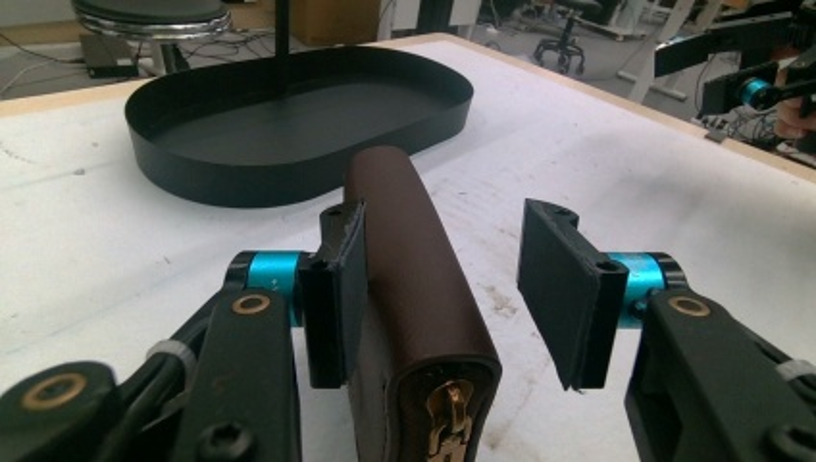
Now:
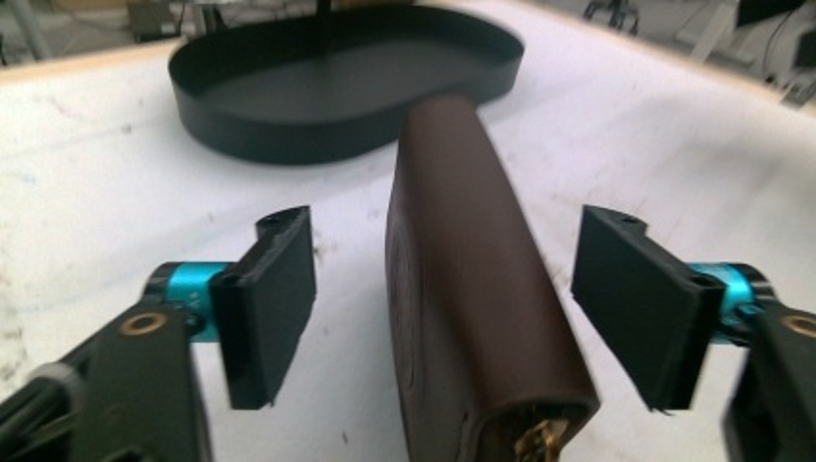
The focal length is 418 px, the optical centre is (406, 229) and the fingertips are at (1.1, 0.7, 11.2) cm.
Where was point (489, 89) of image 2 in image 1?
[442, 130]
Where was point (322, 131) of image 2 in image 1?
[279, 173]
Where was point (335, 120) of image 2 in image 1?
[292, 162]
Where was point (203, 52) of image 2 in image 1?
[160, 95]
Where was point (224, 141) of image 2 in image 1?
[180, 184]
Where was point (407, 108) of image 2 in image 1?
[353, 152]
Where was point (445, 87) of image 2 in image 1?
[400, 128]
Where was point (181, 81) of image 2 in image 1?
[138, 125]
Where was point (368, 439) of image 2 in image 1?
out of view
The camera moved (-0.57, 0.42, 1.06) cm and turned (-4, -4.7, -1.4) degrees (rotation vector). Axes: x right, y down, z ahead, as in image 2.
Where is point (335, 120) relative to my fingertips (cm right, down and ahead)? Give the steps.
Same point in image 1: (292, 162)
Lens distortion: small, but the parallax is too slight for a reliable depth
Estimated depth ≈ 23.4 cm
Right of the camera = (x - centre x) × depth / focal length = (335 - 406) × 23.4 / 418 = -4.0 cm
Down from the camera = (y - centre y) × depth / focal length = (120 - 229) × 23.4 / 418 = -6.1 cm
Offset = (right, down, depth) - fingertips = (-4.0, -6.1, 23.4) - (1.1, 0.7, 11.2) = (-5.1, -6.8, 12.2) cm
Would closing now pinch that exact spot? no
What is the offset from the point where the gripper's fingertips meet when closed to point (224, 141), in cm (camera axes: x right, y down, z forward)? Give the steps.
Same point in image 1: (180, 184)
Lens distortion: small
Corrected for the turn = (180, 184) rotated by (4, 4.7, 1.4) degrees = (222, 152)
Disparity in y = 152 - 141 = 11 px
Pixels from centre = 152 - 229 = -77 px
Depth = (focal length × move down - pixels from centre × move ahead) / disparity = (418 × 0.42 - (-77) × 1.06) / 11 = (175.56 - (-81.62)) / 11 = 257.18 / 11 = 23.4 cm
Right of the camera = (x - centre x) × depth / focal length = (224 - 406) × 23.4 / 418 = -10.2 cm
Down from the camera = (y - centre y) × depth / focal length = (141 - 229) × 23.4 / 418 = -4.9 cm
Offset = (right, down, depth) - fingertips = (-10.2, -4.9, 23.4) - (1.1, 0.7, 11.2) = (-11.3, -5.6, 12.2) cm
Would closing now pinch that exact spot? no
